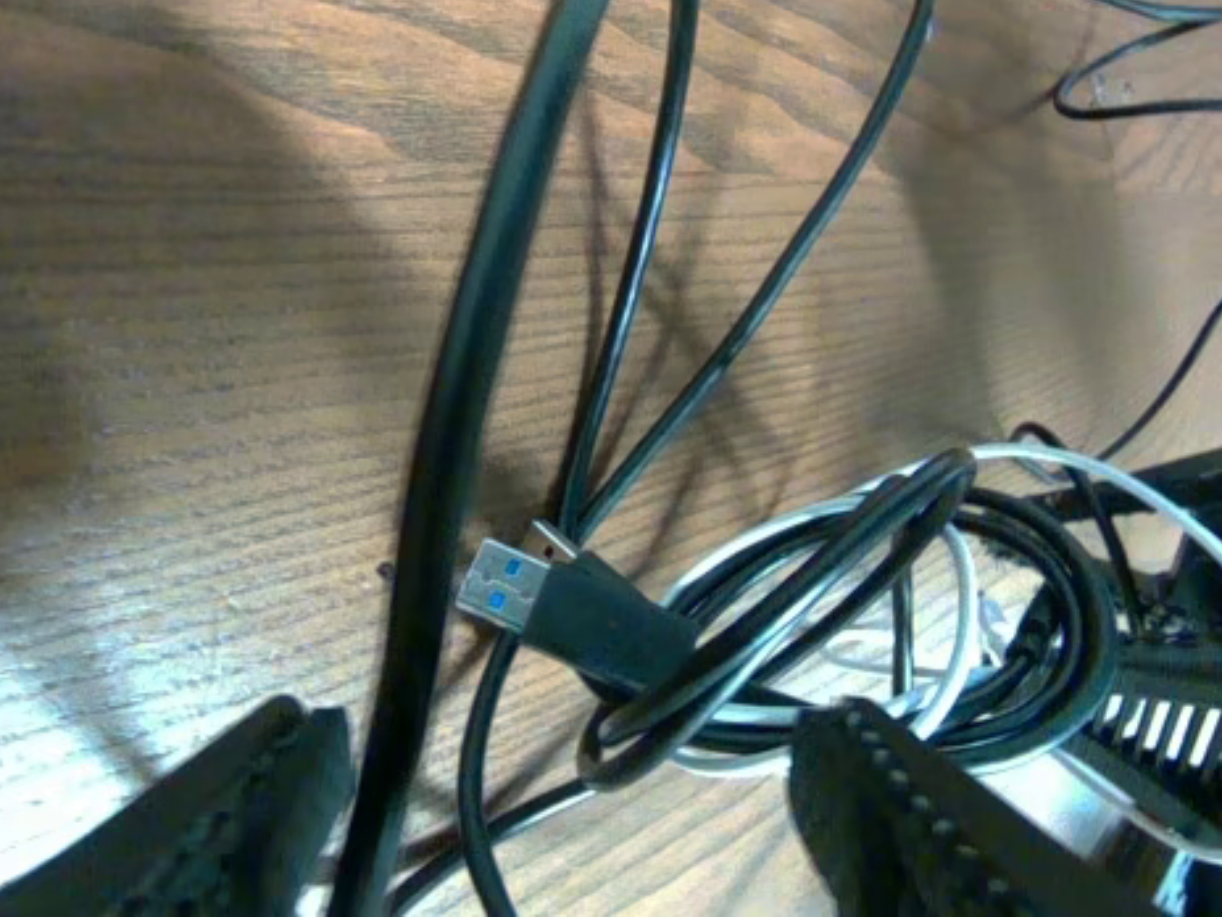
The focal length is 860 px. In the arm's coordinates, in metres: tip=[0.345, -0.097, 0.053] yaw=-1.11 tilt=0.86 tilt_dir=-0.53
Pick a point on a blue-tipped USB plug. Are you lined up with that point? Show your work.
Blue-tipped USB plug: pixel (509, 588)
Going straight down, the gripper lands at: (295, 637)
Error right in the image ≈ 0.013 m
Error up in the image ≈ 0.013 m
Image right, in the arm's axes = (cos(yaw), sin(yaw)) = (cos(-1.11), sin(-1.11)) = (0.445, -0.896)
Image up, in the arm's axes = (-sin(yaw), cos(yaw)) = (0.896, 0.445)
Move = error right × image right + error up × image up = 0.013 × (0.445, -0.896) + 0.013 × (0.896, 0.445) = (0.017, -0.006) m
New position = tip + move = (0.345, -0.097) + (0.017, -0.006) = (0.362, -0.103) m
Distance to move = √(0.017² + (-0.006)²) = 0.018 m
Lined up (within 0.02 m)? 0.018 < 0.02, so yes
